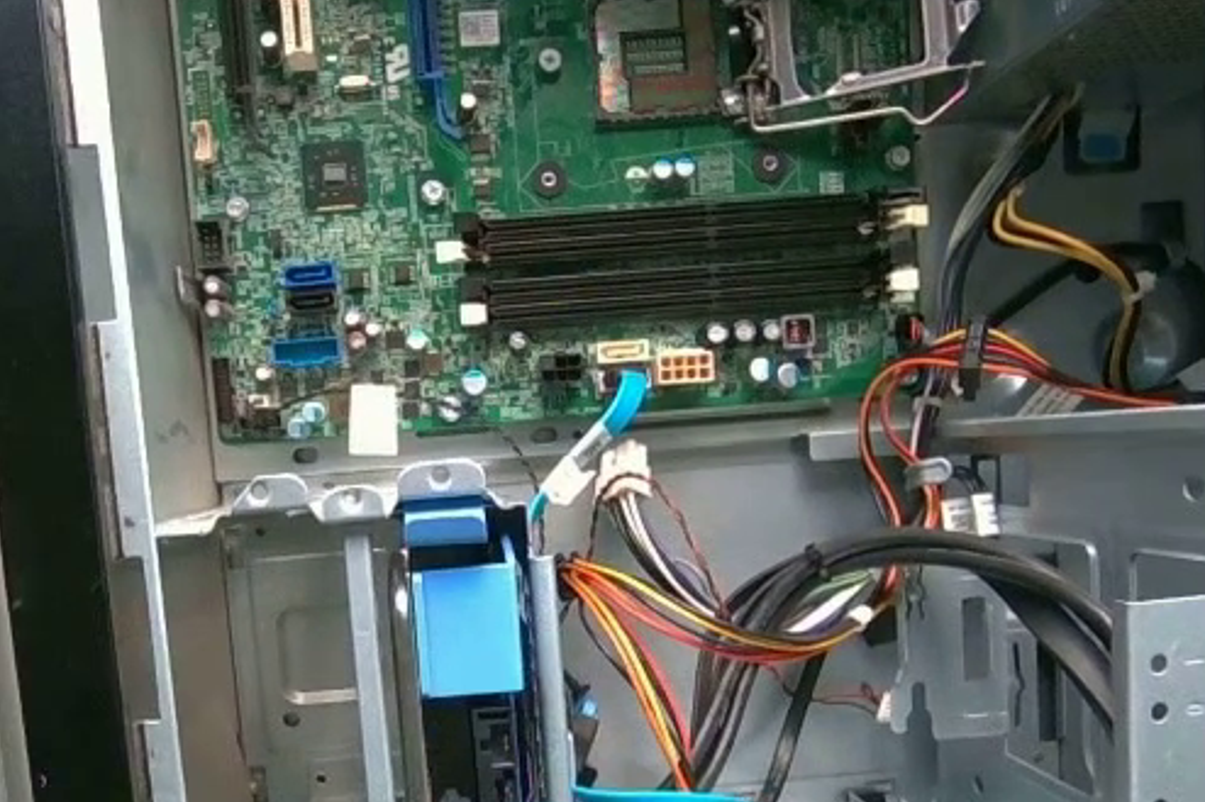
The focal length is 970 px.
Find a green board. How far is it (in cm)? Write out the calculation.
Pixel: (513, 3)
Endpoints: (195, 195), (909, 161)
Apparent span = sqrt((909 - 195)**2 + (195 - 161)**2) = 715 px
Physical span ~ 24.1 cm
Depth = focal length * physical span / apparent span = 970 * 24.1 / 715 = 32.7 cm
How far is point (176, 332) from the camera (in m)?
0.304
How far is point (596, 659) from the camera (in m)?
0.351
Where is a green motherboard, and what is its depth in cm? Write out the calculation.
Pixel: (491, 191)
Endpoints: (196, 195), (910, 165)
Apparent span = sqrt((910 - 196)**2 + (195 - 165)**2) = 715 px
Physical span ~ 24.1 cm
Depth = focal length * physical span / apparent span = 970 * 24.1 / 715 = 32.7 cm
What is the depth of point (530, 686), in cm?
20.6
